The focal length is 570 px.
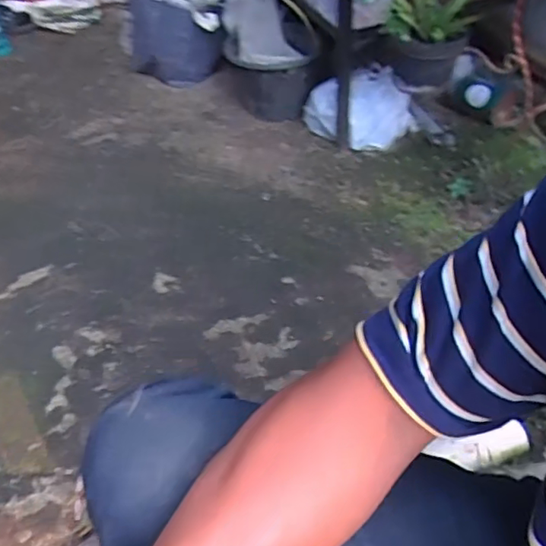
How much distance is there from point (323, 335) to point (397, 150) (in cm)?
67.5

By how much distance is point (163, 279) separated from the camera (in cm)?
121.2

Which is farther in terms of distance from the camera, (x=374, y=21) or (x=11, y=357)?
(x=374, y=21)

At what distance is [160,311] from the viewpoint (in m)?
1.176

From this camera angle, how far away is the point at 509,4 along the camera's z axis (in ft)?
3.851

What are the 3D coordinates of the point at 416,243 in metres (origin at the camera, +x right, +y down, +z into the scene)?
(0.316, -0.065, 1.251)

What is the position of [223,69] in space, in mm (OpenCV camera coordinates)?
(-152, -629, 1756)

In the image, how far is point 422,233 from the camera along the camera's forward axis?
127.6 cm

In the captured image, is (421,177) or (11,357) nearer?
(11,357)

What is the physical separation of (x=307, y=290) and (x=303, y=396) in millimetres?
838

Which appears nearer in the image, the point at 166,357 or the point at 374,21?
the point at 166,357

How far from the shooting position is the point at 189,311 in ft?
3.888

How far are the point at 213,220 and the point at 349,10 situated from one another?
58.8 cm

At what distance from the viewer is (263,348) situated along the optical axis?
3.510 feet

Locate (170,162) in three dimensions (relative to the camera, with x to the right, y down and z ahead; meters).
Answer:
(-0.276, -0.299, 1.534)

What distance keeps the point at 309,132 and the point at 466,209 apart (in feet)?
1.601

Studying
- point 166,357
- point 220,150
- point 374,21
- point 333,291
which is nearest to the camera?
point 166,357

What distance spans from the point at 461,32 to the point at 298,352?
0.745m

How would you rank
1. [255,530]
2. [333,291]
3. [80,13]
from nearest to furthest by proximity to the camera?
[255,530], [333,291], [80,13]

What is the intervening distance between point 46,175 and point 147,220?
15.34 inches

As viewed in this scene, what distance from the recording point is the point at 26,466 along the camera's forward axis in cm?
92.4

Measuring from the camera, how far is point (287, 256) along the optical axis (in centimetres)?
124.9

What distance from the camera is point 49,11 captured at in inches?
92.58
